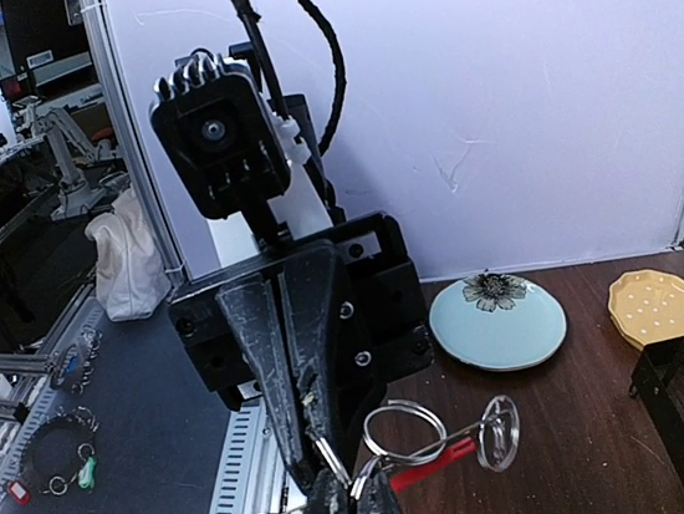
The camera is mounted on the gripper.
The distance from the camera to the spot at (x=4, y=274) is 68.8 inches.
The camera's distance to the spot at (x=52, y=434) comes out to 19.2 inches.
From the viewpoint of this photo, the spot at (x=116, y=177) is 44.4 inches away.
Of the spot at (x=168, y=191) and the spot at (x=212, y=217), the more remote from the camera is the spot at (x=168, y=191).
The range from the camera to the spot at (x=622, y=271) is 24.4 inches.
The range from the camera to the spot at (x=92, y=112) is 136.9 inches.
